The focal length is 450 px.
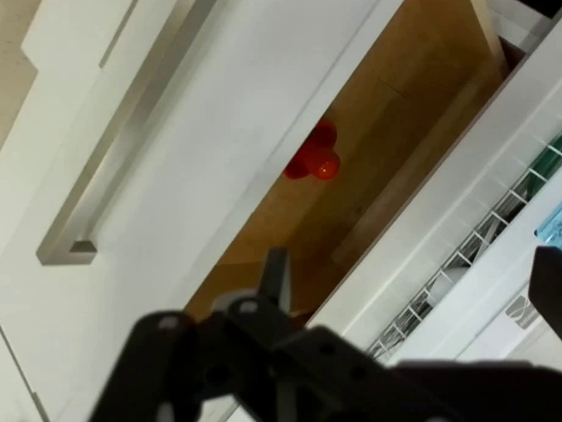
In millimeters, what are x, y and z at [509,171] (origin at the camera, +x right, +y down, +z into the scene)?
(261, -45, 487)

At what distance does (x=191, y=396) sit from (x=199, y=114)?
0.583 feet

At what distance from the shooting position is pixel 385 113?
558 mm

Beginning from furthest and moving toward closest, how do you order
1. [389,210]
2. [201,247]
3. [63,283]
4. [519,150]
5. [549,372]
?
1. [389,210]
2. [519,150]
3. [63,283]
4. [201,247]
5. [549,372]

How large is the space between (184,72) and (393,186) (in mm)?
512

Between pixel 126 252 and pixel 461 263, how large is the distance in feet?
1.53

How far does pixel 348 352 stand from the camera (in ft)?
0.29

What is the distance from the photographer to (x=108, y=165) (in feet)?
0.91

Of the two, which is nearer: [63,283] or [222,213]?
[222,213]

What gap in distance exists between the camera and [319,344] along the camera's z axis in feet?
0.30

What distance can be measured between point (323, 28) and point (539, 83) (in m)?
0.27

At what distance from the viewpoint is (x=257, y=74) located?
0.24 metres

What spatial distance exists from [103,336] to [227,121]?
181 mm

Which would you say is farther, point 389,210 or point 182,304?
point 389,210

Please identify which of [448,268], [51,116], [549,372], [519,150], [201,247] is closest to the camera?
[549,372]

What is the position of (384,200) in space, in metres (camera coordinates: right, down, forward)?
(0.170, -0.018, 0.719)

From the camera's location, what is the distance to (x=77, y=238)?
0.31 metres

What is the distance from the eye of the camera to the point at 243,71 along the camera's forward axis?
240 millimetres

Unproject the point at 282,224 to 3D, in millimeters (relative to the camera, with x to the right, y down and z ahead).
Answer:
(3, 18, 587)

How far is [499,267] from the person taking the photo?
545 millimetres

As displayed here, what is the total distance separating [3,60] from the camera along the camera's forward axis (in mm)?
1060

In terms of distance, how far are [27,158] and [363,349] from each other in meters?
0.78
